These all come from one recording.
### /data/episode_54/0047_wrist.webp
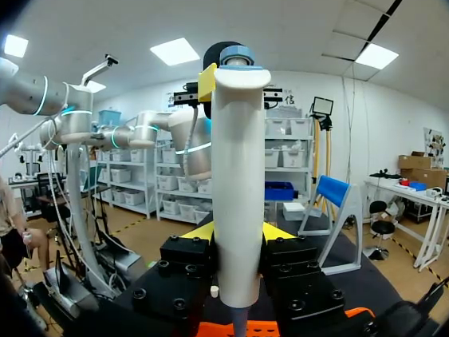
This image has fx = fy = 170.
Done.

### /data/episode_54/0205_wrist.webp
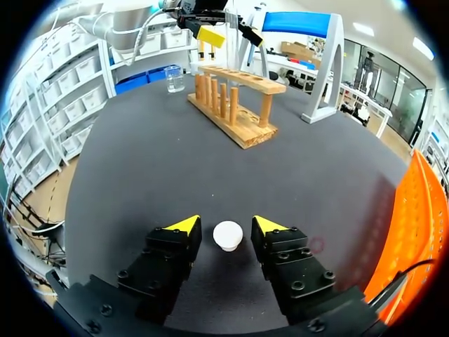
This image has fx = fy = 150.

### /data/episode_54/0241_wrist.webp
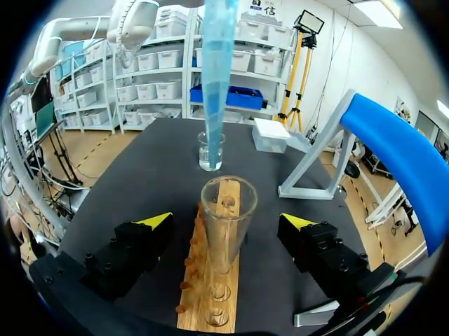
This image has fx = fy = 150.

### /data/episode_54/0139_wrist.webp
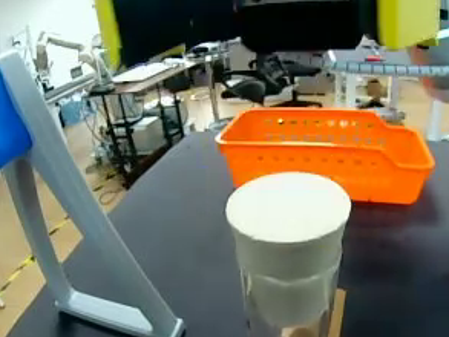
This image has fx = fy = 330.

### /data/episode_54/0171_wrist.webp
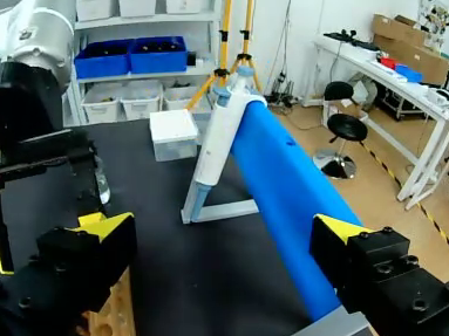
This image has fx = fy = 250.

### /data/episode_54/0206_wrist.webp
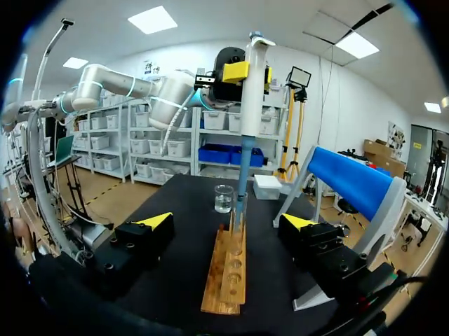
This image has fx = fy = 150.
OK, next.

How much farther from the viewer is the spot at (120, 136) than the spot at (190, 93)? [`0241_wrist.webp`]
The spot at (120, 136) sits 0.36 meters further back.
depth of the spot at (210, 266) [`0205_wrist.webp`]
About 0.10 meters.
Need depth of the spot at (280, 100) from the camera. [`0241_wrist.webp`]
I'd say 1.91 meters.
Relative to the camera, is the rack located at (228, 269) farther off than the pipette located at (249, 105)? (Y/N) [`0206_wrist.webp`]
Y
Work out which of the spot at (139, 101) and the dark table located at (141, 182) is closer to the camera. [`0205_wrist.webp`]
The dark table located at (141, 182) is closer to the camera.
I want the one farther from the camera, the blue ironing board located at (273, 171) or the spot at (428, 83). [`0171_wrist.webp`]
The spot at (428, 83), it's more distant.
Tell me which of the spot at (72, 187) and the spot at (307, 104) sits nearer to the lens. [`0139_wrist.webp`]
The spot at (72, 187).
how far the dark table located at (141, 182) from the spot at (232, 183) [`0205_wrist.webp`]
~0.11 meters
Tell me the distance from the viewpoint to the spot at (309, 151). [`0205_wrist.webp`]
It's 0.20 meters away.
